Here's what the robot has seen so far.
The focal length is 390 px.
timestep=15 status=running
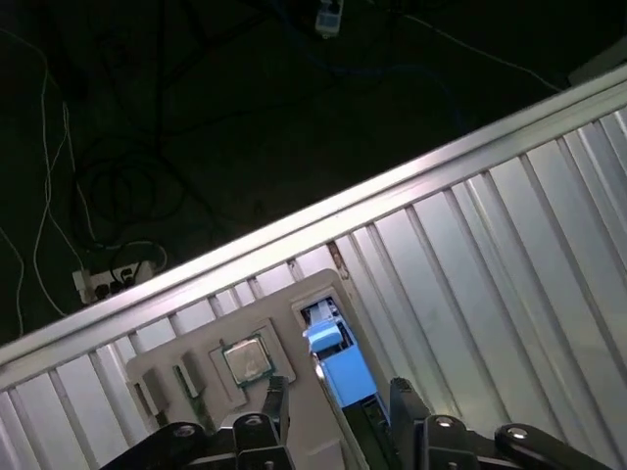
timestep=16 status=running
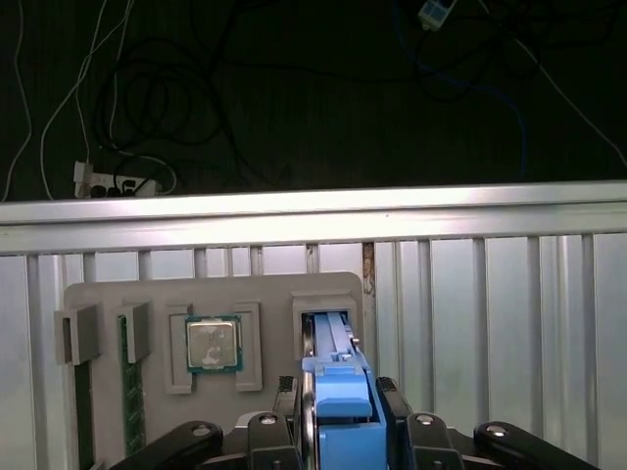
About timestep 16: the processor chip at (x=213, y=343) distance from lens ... 25.5cm
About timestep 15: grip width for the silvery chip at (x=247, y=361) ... 3.5cm
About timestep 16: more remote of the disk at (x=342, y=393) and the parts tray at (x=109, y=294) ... the parts tray
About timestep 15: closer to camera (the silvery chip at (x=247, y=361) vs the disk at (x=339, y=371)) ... the disk
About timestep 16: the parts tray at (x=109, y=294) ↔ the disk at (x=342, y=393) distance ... 20.5cm
